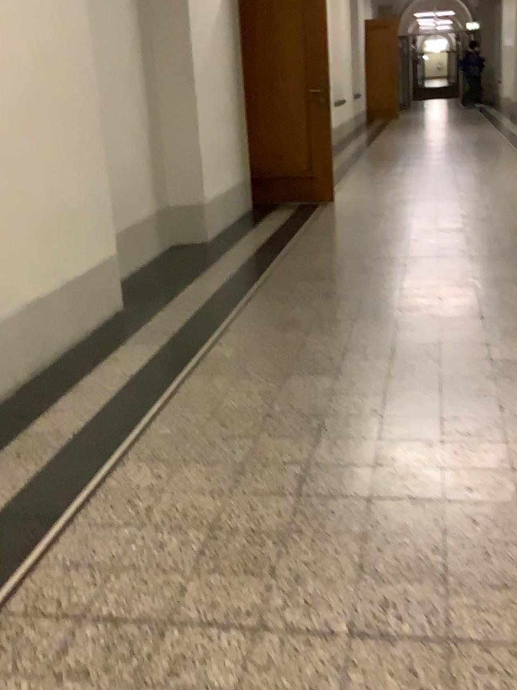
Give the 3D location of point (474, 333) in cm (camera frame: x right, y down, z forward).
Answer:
(95, -5, 379)

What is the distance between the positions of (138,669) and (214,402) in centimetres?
153

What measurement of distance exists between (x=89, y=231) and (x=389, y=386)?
1763 millimetres

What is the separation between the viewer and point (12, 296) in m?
3.43

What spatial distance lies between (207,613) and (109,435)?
3.81ft

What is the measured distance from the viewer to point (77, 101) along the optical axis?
4006 millimetres

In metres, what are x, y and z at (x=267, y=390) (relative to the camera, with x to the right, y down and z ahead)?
(0.04, 0.17, 3.33)

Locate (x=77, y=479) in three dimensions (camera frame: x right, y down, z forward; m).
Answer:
(-0.56, 0.41, 2.66)

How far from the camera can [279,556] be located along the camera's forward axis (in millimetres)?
2163

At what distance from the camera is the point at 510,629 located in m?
1.83

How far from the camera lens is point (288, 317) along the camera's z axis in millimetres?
4220

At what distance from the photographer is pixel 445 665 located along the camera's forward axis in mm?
1733

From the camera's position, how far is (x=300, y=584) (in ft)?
6.69

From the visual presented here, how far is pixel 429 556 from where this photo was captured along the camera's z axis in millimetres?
2120

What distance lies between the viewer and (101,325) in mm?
4312
